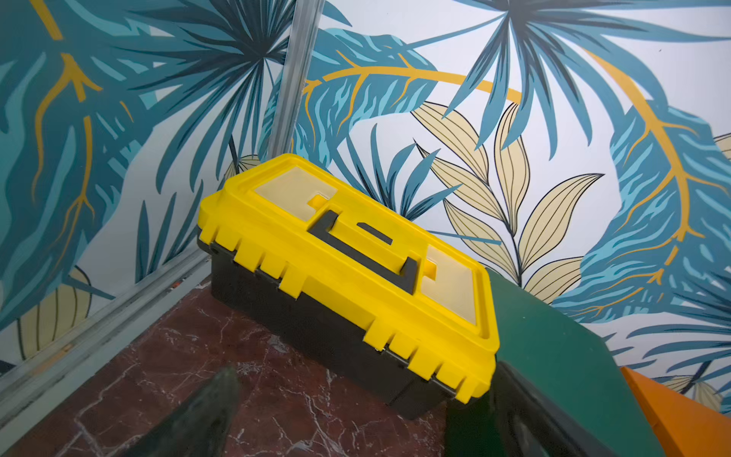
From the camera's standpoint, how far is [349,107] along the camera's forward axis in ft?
1.68

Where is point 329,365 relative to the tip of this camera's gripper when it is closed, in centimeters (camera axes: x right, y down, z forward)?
(-4.8, 12.6, 25.5)

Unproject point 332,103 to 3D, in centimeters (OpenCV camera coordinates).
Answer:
(-6.4, -23.3, 51.7)

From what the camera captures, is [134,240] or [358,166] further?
[358,166]

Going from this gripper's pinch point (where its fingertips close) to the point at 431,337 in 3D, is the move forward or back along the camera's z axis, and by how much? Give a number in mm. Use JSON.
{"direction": "forward", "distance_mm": 164}

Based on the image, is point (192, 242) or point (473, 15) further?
point (192, 242)

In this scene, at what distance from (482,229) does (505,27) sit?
33.6cm

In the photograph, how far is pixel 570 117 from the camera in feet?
1.42

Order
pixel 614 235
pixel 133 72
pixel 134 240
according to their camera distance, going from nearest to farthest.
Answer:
1. pixel 133 72
2. pixel 134 240
3. pixel 614 235

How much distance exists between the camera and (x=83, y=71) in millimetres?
215

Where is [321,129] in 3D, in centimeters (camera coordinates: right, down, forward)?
(-9.1, -19.5, 54.7)

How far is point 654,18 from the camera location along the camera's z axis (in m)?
0.36

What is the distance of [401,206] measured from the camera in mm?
578

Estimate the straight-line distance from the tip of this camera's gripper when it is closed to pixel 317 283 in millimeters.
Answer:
174

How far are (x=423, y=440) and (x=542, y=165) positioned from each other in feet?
1.54

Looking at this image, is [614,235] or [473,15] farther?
[614,235]

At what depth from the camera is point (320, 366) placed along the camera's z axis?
0.36 metres

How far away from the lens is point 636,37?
37.1 centimetres

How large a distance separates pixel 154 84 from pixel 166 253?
0.25 m

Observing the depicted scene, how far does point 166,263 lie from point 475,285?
0.48 m

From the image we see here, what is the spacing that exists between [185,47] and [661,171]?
728mm

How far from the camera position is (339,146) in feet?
1.81

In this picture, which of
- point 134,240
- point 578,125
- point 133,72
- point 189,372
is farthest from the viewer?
point 578,125

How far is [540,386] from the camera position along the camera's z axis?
0.33 metres

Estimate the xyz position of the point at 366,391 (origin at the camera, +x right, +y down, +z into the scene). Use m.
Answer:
(0.003, 0.216, 0.359)

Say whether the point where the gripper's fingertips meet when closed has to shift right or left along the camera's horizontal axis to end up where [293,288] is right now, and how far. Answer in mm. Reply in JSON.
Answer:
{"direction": "left", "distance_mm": 73}

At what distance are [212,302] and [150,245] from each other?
0.413 feet
